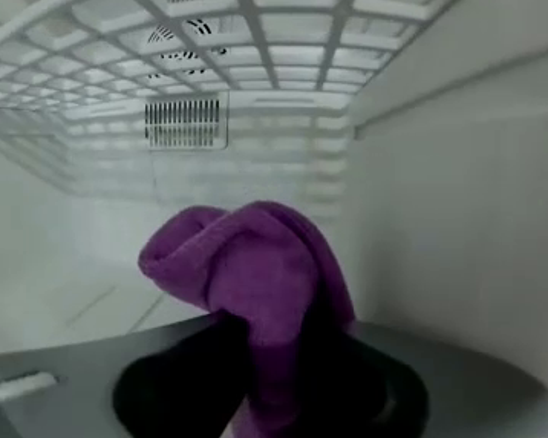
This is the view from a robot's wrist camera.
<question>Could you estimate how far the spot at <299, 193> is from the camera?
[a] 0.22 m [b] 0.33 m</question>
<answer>[a]</answer>
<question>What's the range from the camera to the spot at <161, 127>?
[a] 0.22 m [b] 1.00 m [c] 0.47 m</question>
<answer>[a]</answer>
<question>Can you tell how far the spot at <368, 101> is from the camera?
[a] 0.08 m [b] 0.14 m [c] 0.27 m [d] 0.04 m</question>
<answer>[b]</answer>
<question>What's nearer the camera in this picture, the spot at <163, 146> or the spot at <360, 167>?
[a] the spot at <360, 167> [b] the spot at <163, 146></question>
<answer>[a]</answer>
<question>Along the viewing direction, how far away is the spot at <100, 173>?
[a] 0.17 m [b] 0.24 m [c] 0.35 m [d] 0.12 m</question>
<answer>[b]</answer>
